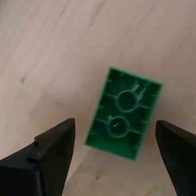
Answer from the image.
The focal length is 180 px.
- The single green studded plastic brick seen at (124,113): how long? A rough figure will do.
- Estimated 0.05 m.
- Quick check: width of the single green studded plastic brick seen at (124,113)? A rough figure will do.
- Around 0.04 m across.
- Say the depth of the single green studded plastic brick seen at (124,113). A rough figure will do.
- I'd say 0.12 m.
